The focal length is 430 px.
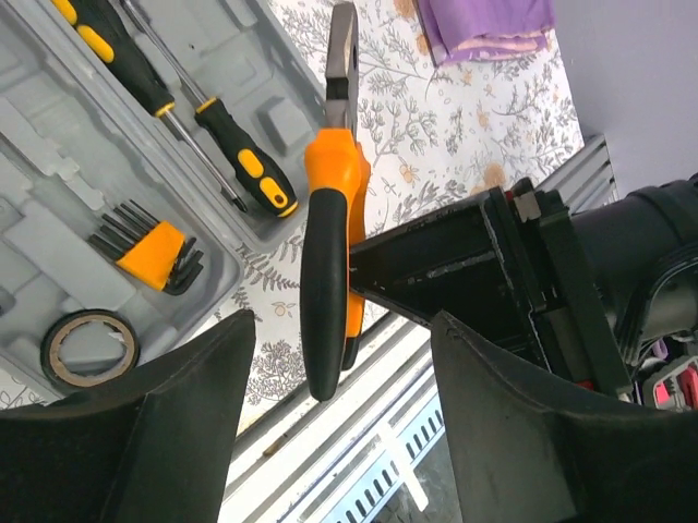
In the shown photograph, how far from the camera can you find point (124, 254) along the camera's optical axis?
0.760ft

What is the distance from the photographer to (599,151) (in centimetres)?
63.9

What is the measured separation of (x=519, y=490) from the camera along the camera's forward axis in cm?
7.4

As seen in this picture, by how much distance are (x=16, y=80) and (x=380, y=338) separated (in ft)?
0.951

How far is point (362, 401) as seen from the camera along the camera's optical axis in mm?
349

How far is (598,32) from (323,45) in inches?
18.21

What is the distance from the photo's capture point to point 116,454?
6.1 cm

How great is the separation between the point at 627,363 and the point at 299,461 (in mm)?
237

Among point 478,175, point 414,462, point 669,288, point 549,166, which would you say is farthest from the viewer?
point 549,166

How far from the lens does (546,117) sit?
544mm

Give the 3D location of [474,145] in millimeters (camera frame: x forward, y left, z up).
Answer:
(450, -132, 130)

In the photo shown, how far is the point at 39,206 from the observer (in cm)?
20.6

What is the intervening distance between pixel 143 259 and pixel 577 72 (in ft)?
2.158

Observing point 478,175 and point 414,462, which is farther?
point 478,175

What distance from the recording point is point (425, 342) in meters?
0.398

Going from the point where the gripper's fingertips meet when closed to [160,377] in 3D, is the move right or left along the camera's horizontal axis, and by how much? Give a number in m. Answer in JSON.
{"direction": "left", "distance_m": 0.035}

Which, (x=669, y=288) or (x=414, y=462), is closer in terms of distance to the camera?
(x=669, y=288)

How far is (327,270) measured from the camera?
0.152m

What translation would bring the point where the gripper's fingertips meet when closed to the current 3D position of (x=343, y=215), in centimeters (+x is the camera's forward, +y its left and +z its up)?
(1.1, -0.1, 3.8)

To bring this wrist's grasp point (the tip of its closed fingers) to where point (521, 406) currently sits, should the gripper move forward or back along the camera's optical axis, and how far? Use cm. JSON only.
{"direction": "back", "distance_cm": 7.6}

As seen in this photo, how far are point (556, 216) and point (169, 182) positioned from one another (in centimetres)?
19.9

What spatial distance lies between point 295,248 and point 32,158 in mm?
163

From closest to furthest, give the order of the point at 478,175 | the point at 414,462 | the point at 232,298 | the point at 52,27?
1. the point at 52,27
2. the point at 232,298
3. the point at 414,462
4. the point at 478,175

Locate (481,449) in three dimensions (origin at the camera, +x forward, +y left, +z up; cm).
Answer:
(9.5, -2.9, -4.1)

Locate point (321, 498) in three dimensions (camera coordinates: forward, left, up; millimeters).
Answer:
(322, 23, -177)

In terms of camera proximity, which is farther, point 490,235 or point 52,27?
point 52,27

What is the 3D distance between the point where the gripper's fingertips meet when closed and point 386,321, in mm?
225
